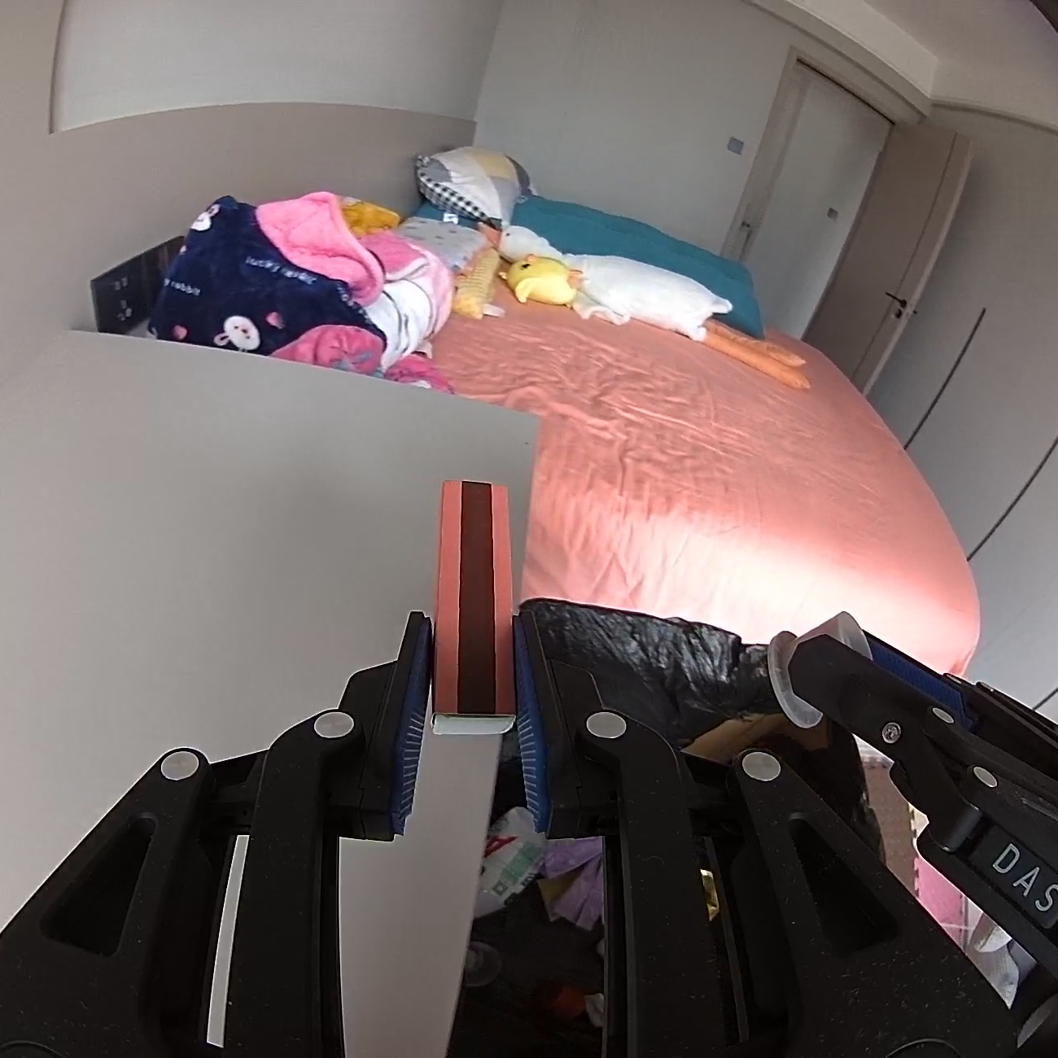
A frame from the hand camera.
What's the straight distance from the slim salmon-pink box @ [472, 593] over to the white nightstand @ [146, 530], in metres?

0.221

